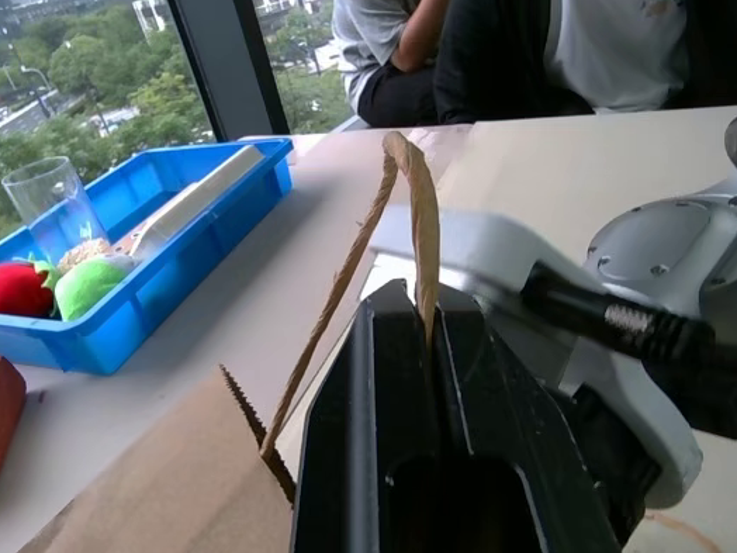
Give me the direct distance from the surface at column 315, row 470 to the surface at column 345, row 351. Measure in centimeters. 1.7
Is the surface at column 491, row 155 at less than 30 centimetres from the camera? (Y/N) N
Determine whether the surface at column 703, row 534 is positioned farther from the camera than the surface at column 345, row 351. (Y/N) Y
Give the 3D distance separating the surface at column 703, row 534 and the surface at column 491, row 155. Measure in centimeters. 45.9
